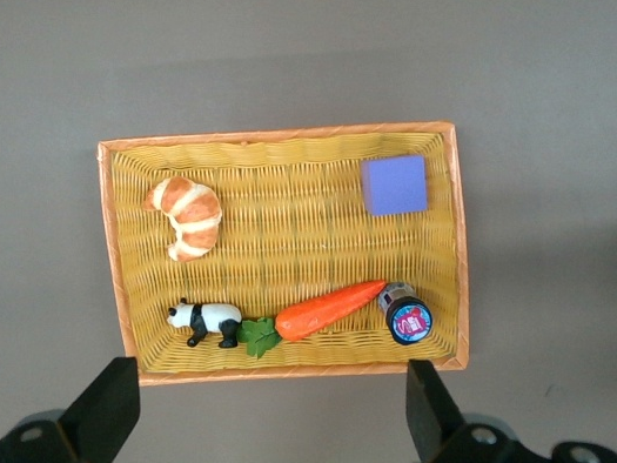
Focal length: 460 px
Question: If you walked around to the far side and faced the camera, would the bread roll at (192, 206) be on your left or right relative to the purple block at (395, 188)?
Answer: Right

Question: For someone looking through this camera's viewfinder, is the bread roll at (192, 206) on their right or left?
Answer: Left

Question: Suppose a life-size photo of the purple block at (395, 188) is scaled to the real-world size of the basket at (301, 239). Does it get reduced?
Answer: No

